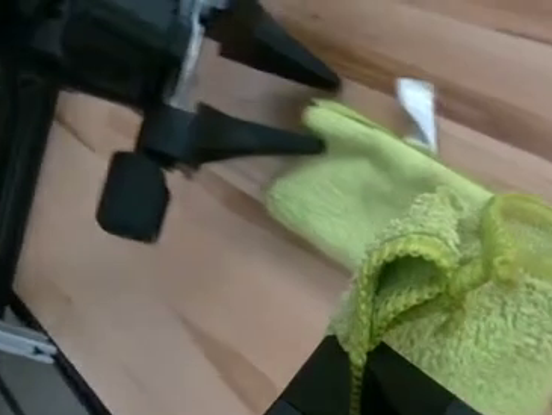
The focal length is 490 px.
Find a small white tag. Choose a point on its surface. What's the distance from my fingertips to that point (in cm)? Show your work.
Where the fingertips would meet: at (357, 358), depth: about 10.9 cm
Small white tag: at (413, 90), depth: about 24.7 cm
Forward = object depth - fingertip depth = 24.7 - 10.9 = 13.8 cm
Right of the fingertips: about 4.2 cm
Down from the fingertips: about -11.2 cm
Total distance = sqrt(forward^2 + right^2 + down^2) = sqrt(13.8^2 + 4.2^2 + (-11.2)^2) = 18.3 cm
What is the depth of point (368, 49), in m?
0.265
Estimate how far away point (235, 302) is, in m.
0.325
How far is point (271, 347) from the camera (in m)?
0.307
